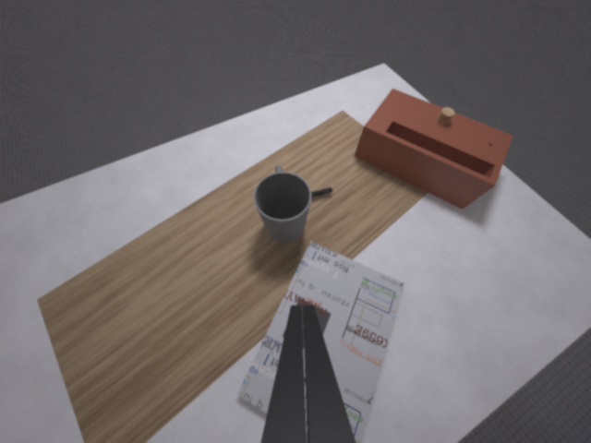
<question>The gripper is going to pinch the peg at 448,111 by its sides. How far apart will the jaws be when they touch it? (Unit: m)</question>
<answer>About 0.02m</answer>
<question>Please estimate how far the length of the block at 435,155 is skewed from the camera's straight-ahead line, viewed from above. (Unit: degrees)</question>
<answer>About 56 deg</answer>
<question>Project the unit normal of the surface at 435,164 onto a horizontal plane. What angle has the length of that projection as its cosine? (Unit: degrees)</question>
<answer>About 1 deg</answer>
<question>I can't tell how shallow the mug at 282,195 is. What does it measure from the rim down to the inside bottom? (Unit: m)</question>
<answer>About 0.08m</answer>
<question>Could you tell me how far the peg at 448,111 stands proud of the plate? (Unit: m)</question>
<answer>About 0.02m</answer>
